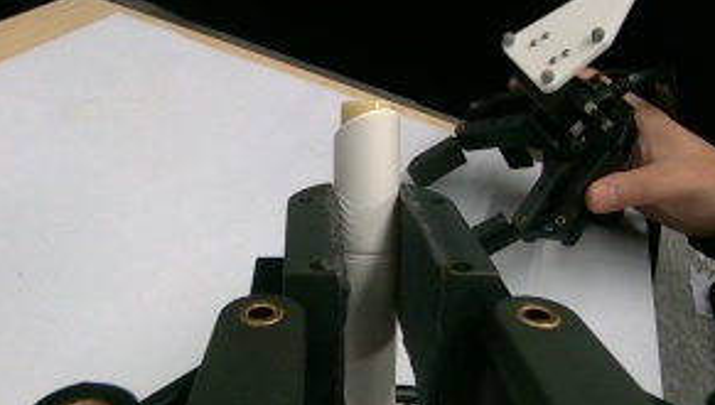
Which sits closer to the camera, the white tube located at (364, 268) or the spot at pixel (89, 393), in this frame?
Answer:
spot at pixel (89, 393)
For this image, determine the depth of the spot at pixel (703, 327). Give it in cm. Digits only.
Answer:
126.8
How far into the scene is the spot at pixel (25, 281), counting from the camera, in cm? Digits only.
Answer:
26.1
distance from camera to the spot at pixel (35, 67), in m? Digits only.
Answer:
0.406
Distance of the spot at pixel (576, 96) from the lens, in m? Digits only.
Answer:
0.288
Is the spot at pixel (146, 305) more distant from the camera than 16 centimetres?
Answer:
yes
